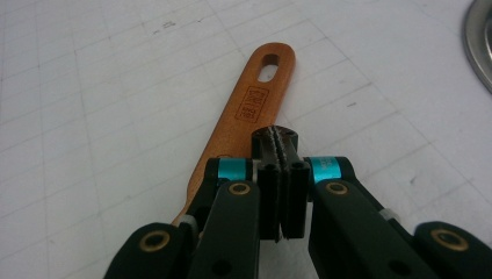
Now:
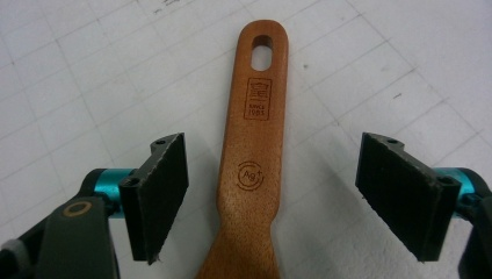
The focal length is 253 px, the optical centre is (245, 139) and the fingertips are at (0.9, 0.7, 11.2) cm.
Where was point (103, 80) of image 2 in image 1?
[100, 81]
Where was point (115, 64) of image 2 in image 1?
[113, 69]
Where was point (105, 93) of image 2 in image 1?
[98, 90]
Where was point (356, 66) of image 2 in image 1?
[316, 79]
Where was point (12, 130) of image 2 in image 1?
[20, 115]
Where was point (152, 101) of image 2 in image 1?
[133, 98]
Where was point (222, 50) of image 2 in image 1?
[200, 62]
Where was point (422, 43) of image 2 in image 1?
[382, 61]
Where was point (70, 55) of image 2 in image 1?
[81, 61]
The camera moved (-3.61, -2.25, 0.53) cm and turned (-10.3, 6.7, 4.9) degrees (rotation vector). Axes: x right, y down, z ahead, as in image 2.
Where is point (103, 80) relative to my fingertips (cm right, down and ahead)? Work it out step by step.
Match in image 1: (100, 81)
Lens distortion: small
Corrected for the turn = (100, 81) rotated by (10.3, -6.7, -4.9) degrees = (40, 40)
Shift in x = 40 − 103 = -63 px
Pixels from centre = 40 − 245 = -205 px
Depth = (focal length × move right − pixels from centre × move ahead) ÷ shift = (253 × (-3.61) − (-205) × 0.53) ÷ (-63) = (-913.33 − (-108.65)) ÷ (-63) = -804.68 ÷ (-63) = 12.8 cm
Right of the camera = (x − centre x) × depth ÷ focal length = (103 − 245) × 12.8 ÷ 253 = -7.2 cm
Down from the camera = (y − centre y) × depth ÷ focal length = (80 − 139) × 12.8 ÷ 253 = -3.0 cm
From the fingertips = (right, down, depth) − fingertips = (-7.2, -3.0, 12.8) − (0.9, 0.7, 11.2) = (-8.1, -3.7, 1.6) cm
Between the fingers? no
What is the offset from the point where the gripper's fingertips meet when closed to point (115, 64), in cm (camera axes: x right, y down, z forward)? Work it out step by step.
Match in image 1: (113, 69)
Lens distortion: small
Corrected for the turn = (113, 69) rotated by (10.3, -6.7, -4.9) degrees = (53, 24)
Shift in x = 53 − 115 = -62 px
Pixels from centre = 53 − 245 = -192 px
Depth = (focal length × move right − pixels from centre × move ahead) ÷ shift = (253 × (-3.61) − (-192) × 0.53) ÷ (-62) = (-913.33 − (-101.76)) ÷ (-62) = -811.57 ÷ (-62) = 13.1 cm
Right of the camera = (x − centre x) × depth ÷ focal length = (115 − 245) × 13.1 ÷ 253 = -6.7 cm
Down from the camera = (y − centre y) × depth ÷ focal length = (64 − 139) × 13.1 ÷ 253 = -3.9 cm
From the fingertips = (right, down, depth) − fingertips = (-6.7, -3.9, 13.1) − (0.9, 0.7, 11.2) = (-7.6, -4.6, 1.9) cm
Between the fingers? no
